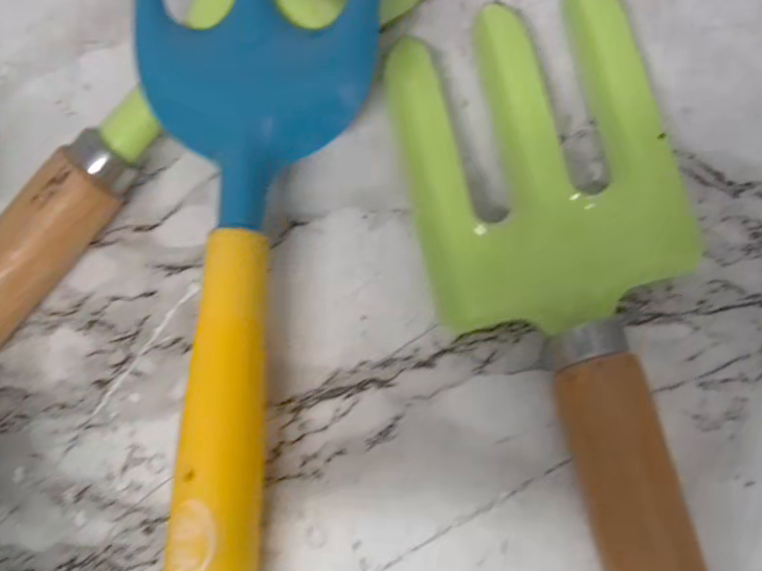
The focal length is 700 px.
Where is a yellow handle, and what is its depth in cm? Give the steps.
Position in the image: (220, 456)
Edges: (180, 431), (263, 440)
Size in pixels = sqrt((263 - 180)^2 + (440 - 431)^2) = 83 px
Actual size ≈ 2.2 cm
Distance from the camera = focal length * actual size / size in pixels = 700 * 2.2 / 83 = 18.6 cm
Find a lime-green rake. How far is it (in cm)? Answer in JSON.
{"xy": [547, 268], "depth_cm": 18.9}
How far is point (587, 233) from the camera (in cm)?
18.9
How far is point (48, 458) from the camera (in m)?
0.222
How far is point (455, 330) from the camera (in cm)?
19.4
